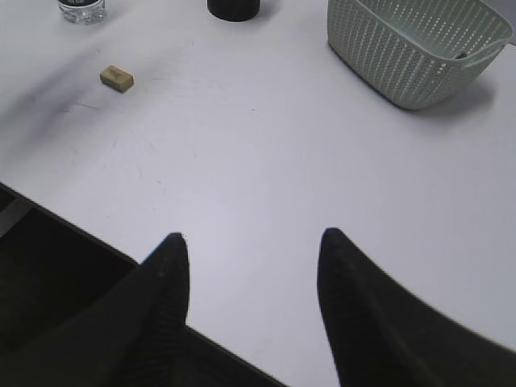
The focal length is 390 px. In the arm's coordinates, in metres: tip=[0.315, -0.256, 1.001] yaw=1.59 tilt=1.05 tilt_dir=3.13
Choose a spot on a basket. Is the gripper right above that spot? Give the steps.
Basket: pixel (418, 50)
Where the gripper would land: (239, 386)
Offset right in the picture ≈ 0.185 m
Offset up in the picture ≈ 0.304 m
Picture right, in the arm's axes = (cos(yaw), sin(yaw)) = (cos(1.59), sin(1.59)) = (-0.019, 1.000)
Picture up, in the arm's axes = (-sin(yaw), cos(yaw)) = (-1.000, -0.019)
Move = offset right × picture right + offset up × picture up = 0.185 × (-0.019, 1.000) + 0.304 × (-1.000, -0.019) = (-0.308, 0.179) m
New position = tip + move = (0.315, -0.256) + (-0.308, 0.179) = (0.007, -0.077) m
Distance to move = √((-0.308)² + 0.179²) = 0.356 m
Lined up (within 0.02 m)? 0.356 ≥ 0.02, so no
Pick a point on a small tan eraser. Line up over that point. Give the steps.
Small tan eraser: pixel (114, 76)
Where the gripper would land: (239, 386)
Offset right in the picture ≈ -0.149 m
Offset up in the picture ≈ 0.321 m
Picture right, in the arm's axes = (cos(yaw), sin(yaw)) = (cos(1.59), sin(1.59)) = (-0.019, 1.000)
Picture up, in the arm's axes = (-sin(yaw), cos(yaw)) = (-1.000, -0.019)
Move = offset right × picture right + offset up × picture up = -0.149 × (-0.019, 1.000) + 0.321 × (-1.000, -0.019) = (-0.318, -0.155) m
New position = tip + move = (0.315, -0.256) + (-0.318, -0.155) = (-0.003, -0.411) m
Distance to move = √((-0.318)² + (-0.155)²) = 0.354 m
Lined up already (within 0.02 m)? 0.354 ≥ 0.02, so no
